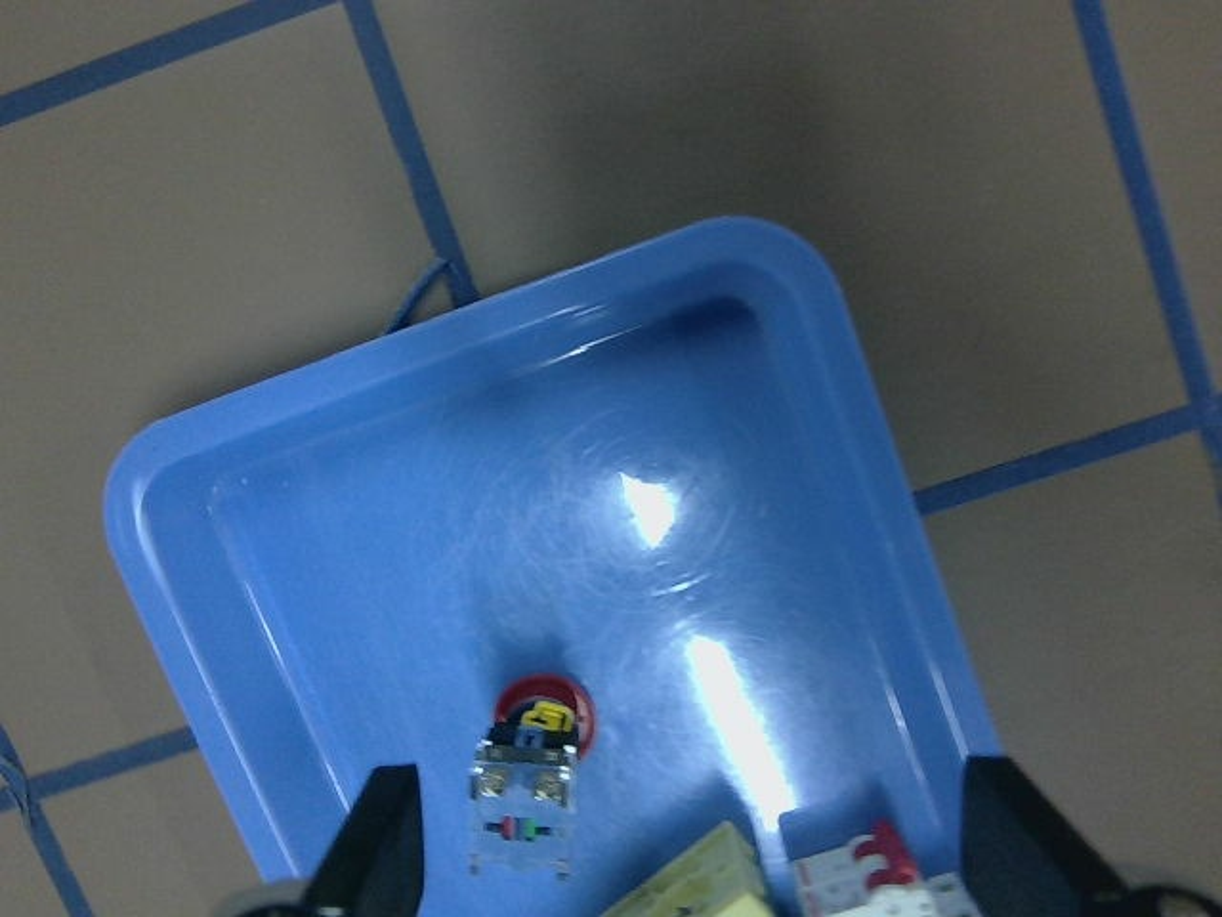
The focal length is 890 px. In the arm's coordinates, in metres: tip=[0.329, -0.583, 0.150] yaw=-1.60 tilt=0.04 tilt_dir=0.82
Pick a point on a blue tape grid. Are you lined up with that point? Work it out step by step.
Blue tape grid: at (23, 793)
Going straight down, the gripper lands at: (666, 588)
Offset right in the image: about -0.231 m
Offset up in the image: about -0.071 m
Image right, in the arm's axes = (cos(yaw), sin(yaw)) = (cos(-1.60), sin(-1.60)) = (-0.029, -1.000)
Image up, in the arm's axes = (-sin(yaw), cos(yaw)) = (1.000, -0.029)
Move = offset right * image right + offset up * image up = -0.231 * (-0.029, -1.000) + (-0.071) * (1.000, -0.029) = (-0.064, 0.233) m
Target = tip + move = (0.329, -0.583) + (-0.064, 0.233) = (0.265, -0.350) m
Length of the move = sqrt((-0.064)^2 + 0.233^2) = 0.242 m
Lined up (within 0.02 m)? 0.242 >= 0.02, so no
